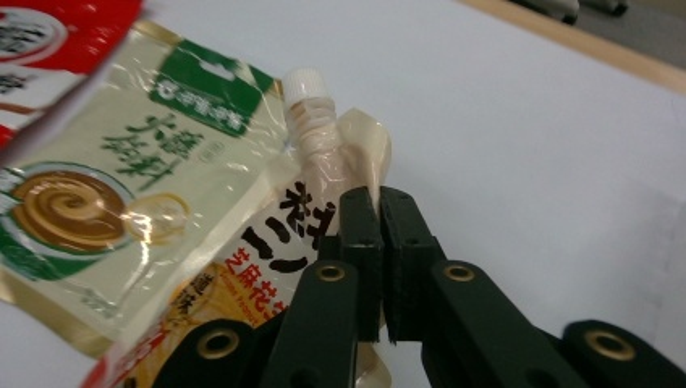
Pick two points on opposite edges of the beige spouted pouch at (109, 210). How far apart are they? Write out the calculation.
Real span ~ 17.2 cm
Edges: (20, 306), (246, 65)
Span in pixels = sqrt((246 - 20)**2 + (306 - 65)**2) = 330 px
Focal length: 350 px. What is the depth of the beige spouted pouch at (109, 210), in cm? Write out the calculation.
Distance = focal length * real span / span in pixels = 350 * 17.2 / 330 = 18.2 cm
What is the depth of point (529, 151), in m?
0.236
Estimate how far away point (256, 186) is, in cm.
19.6
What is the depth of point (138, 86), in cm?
22.8
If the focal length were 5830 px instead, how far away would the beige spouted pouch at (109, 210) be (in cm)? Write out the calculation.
Distance = focal length * real span / span in pixels = 5830 * 17.2 / 330 = 303.9 cm
